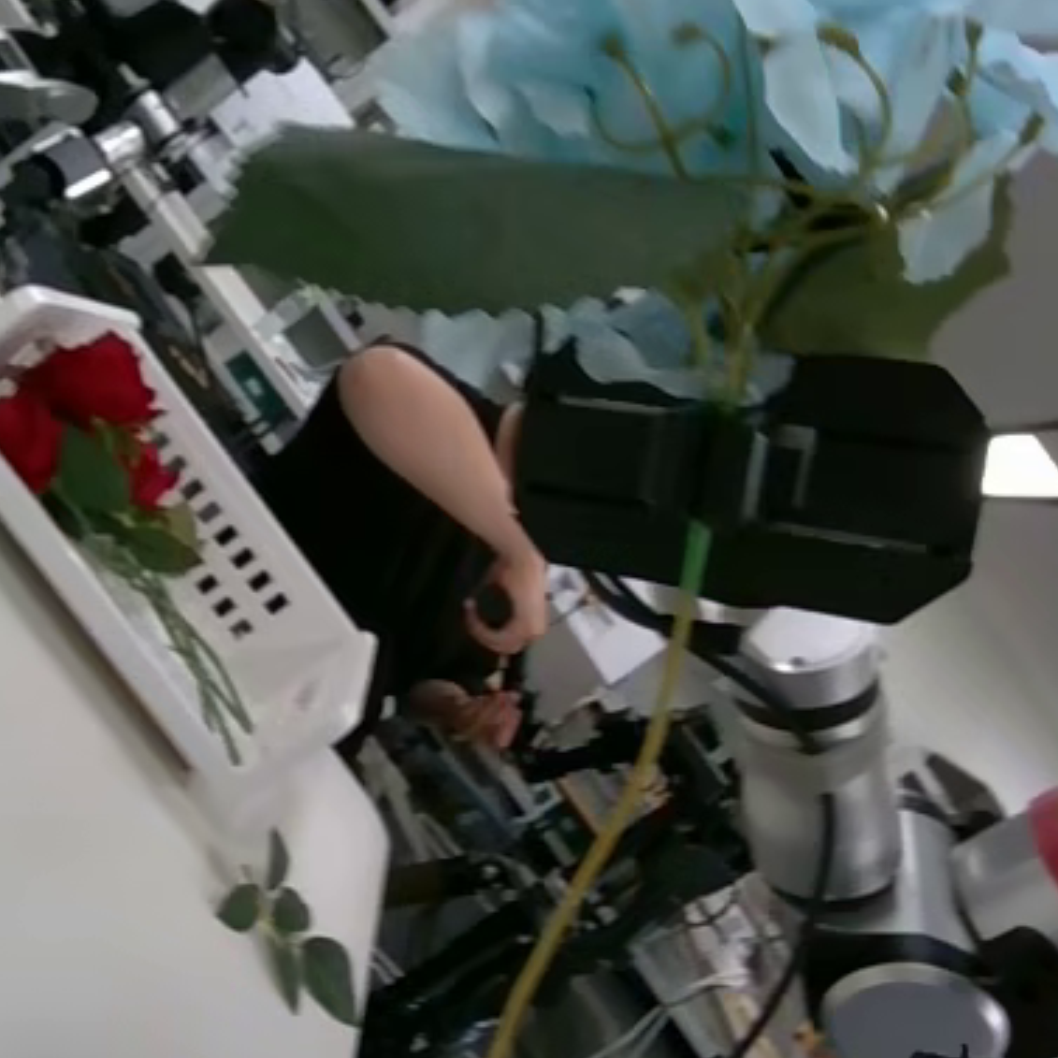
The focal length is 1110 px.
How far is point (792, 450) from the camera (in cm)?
27.2
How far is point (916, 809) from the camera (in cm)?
55.7
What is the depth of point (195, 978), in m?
0.606
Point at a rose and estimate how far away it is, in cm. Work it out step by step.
Location: (23, 427)
Edge pixels: (6, 457), (54, 418)
Apparent size = √((54 − 6)² + (457 − 418)²) = 62 px
Real size ≈ 4.1 cm
Depth = focal length × real size / apparent size = 1110 × 4.1 / 62 = 73.4 cm
